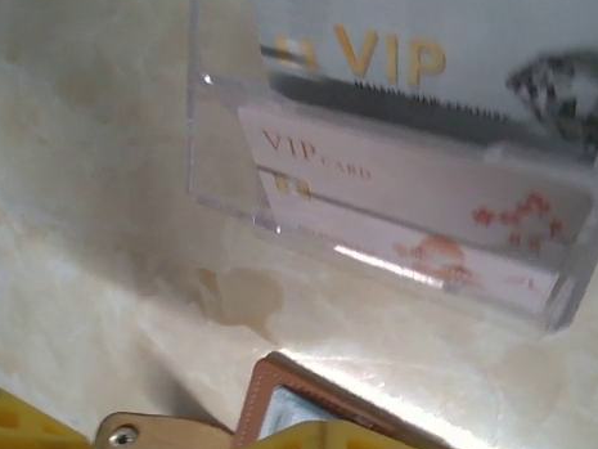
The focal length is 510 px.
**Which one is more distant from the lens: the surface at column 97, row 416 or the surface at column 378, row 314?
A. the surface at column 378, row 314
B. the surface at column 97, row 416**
B. the surface at column 97, row 416

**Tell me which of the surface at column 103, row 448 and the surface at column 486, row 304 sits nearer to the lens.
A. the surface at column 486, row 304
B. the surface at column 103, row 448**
A. the surface at column 486, row 304

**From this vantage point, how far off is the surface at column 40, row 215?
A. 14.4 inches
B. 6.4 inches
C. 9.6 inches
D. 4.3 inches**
C. 9.6 inches

